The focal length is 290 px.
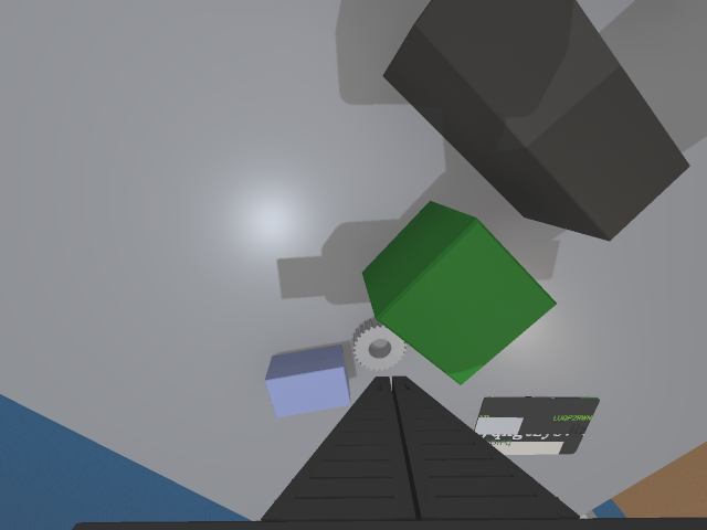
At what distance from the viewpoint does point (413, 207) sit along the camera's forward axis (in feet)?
0.48

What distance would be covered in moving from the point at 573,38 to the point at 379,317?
10.3 cm

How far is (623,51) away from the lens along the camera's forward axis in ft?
0.42

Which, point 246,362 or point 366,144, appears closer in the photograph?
point 366,144

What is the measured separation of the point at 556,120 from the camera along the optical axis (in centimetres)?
8.9

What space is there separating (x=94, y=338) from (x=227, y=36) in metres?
0.17

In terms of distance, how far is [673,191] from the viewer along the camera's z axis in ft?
0.50

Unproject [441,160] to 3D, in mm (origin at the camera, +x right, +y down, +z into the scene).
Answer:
(43, -51, 139)

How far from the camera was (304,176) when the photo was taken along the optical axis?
13.6cm

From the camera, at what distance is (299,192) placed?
13.9cm

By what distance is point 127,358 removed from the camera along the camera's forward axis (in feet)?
0.53

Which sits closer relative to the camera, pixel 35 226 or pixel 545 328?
pixel 35 226

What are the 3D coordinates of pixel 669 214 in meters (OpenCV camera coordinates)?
(0.175, -0.028, 0.158)

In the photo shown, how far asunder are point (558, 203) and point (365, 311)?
103 millimetres

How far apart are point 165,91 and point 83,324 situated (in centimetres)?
12.7

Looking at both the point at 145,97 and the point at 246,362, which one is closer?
the point at 145,97

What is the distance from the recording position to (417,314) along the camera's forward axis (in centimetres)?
10.7
